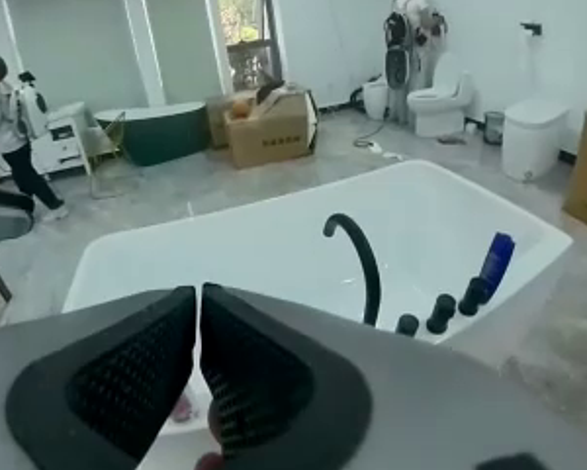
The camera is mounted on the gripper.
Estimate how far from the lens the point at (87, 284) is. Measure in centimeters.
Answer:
86.2
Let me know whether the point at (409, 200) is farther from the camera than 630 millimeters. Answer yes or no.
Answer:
Yes
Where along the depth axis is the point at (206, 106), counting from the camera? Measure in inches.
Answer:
116.8
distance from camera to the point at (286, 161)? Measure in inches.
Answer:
113.8
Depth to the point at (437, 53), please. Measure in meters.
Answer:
3.121
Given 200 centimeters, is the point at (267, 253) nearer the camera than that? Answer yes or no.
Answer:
Yes
